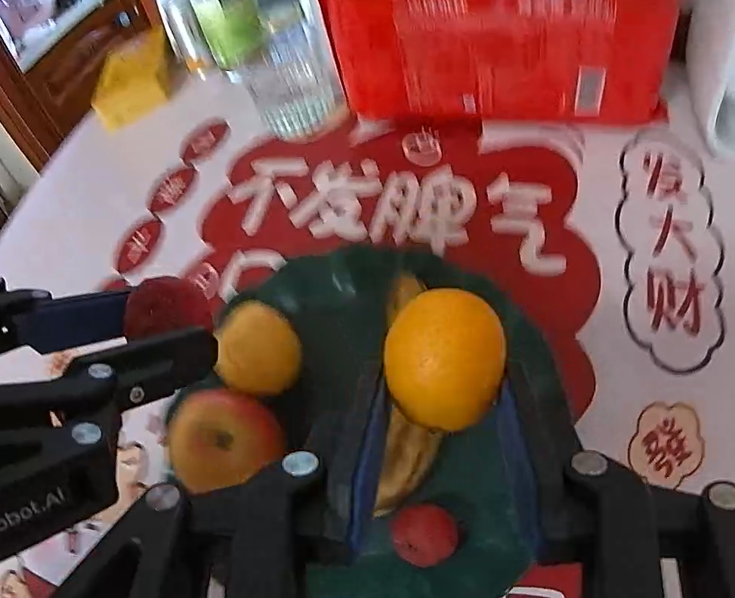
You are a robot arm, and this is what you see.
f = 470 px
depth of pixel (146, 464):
29 centimeters.
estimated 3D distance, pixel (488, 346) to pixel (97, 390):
10 centimeters.
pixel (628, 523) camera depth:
6 centimeters.
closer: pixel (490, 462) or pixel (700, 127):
Pixel (490, 462).
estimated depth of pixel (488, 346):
11 centimeters.
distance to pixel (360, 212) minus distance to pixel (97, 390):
25 centimeters.
